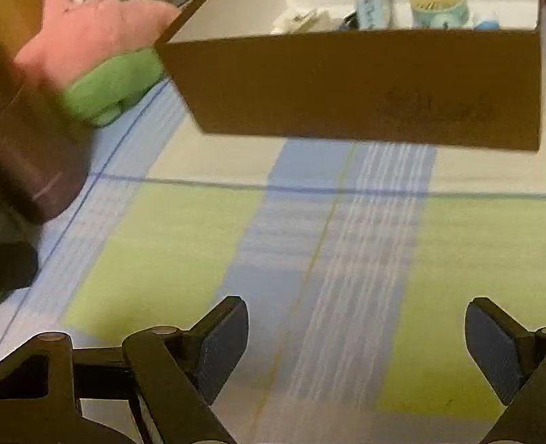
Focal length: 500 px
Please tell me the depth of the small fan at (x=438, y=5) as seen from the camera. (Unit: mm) 481 mm
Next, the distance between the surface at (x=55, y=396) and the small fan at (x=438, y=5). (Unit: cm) 52.5 cm
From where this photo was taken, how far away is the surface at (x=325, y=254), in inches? 15.2 in
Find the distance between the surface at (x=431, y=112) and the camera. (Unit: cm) 38.0 cm
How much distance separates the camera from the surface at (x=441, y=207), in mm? 372 mm
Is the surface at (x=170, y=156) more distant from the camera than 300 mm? yes
